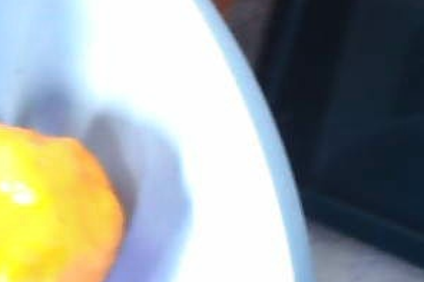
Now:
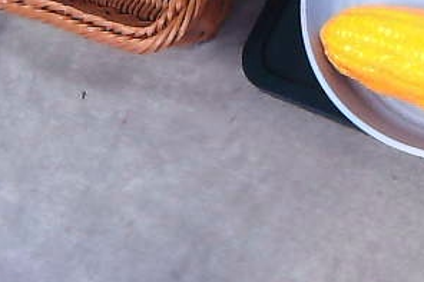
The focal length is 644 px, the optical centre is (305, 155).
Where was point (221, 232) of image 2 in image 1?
out of view
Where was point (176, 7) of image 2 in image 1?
hidden
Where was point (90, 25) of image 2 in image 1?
hidden
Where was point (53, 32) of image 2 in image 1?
hidden
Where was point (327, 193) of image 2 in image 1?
out of view
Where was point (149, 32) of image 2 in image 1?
hidden
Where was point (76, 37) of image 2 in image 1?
hidden
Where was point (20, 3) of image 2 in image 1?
out of view
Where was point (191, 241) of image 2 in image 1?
out of view
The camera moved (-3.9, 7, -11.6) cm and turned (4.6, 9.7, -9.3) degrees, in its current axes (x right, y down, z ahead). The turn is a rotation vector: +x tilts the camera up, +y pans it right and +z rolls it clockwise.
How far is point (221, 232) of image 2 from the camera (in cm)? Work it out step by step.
In image 1: out of view, so can't triangulate
Depth ≈ 35.3 cm
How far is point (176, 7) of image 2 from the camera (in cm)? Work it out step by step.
In image 1: hidden, so can't triangulate
Depth ≈ 33.3 cm
